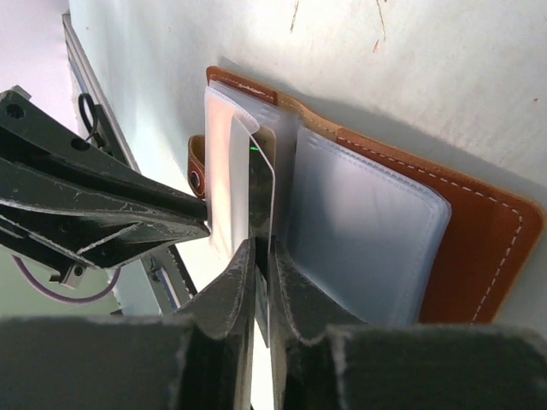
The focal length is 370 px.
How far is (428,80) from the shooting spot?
0.314 feet

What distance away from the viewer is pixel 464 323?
9.9 cm

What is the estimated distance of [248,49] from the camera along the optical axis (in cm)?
16.1

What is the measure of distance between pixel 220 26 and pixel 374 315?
0.148 metres

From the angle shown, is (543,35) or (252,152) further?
(252,152)

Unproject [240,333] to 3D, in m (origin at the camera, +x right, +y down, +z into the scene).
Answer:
(-0.006, 0.022, 0.064)

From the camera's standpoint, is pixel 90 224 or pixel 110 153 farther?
pixel 110 153

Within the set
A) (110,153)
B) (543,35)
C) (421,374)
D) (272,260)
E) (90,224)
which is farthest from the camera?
(110,153)

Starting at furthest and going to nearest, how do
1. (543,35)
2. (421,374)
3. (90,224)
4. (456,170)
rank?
(90,224), (456,170), (543,35), (421,374)

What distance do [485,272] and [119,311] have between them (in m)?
0.830

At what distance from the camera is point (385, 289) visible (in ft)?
0.367

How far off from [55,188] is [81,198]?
0.013 meters

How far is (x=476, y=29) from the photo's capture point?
0.083 m

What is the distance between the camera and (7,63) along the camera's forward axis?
0.571 metres

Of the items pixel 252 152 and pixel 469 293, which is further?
pixel 252 152

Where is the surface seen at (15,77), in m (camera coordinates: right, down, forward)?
(-0.424, -0.210, 0.592)

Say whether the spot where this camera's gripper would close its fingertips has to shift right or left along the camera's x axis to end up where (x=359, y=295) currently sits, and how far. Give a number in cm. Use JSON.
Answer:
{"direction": "right", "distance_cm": 3.3}

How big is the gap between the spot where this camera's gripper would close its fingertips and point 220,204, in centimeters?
4.0

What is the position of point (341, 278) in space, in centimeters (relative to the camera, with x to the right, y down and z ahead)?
(2.4, 2.6, 12.9)

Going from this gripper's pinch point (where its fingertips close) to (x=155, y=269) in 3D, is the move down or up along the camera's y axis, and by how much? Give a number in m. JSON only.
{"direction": "down", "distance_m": 0.055}

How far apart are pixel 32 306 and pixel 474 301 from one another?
1670 mm

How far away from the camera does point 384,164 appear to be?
10.7cm

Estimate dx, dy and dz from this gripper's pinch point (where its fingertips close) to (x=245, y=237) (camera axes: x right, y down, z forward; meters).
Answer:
(-0.007, -0.003, 0.009)

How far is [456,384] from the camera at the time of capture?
1.18 inches

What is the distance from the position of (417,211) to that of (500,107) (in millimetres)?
31

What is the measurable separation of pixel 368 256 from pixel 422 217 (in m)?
0.025

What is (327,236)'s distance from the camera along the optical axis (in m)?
0.131
